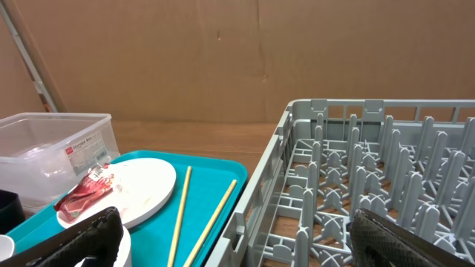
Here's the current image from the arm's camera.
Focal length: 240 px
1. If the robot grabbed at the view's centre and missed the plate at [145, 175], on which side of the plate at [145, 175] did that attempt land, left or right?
right
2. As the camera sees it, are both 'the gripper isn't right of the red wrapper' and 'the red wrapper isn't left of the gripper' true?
no
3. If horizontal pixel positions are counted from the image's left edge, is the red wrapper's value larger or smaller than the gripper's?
smaller
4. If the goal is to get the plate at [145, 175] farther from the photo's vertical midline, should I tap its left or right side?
right
